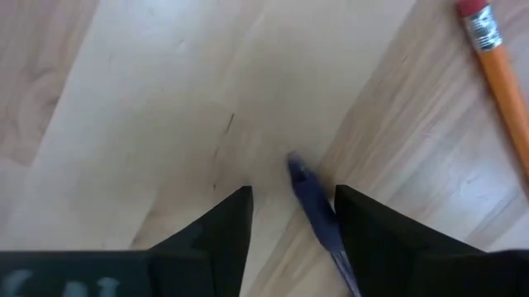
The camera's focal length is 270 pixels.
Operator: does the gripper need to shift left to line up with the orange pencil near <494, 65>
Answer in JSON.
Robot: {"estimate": false}
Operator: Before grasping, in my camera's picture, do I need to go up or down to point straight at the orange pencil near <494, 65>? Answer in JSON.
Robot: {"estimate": "up"}
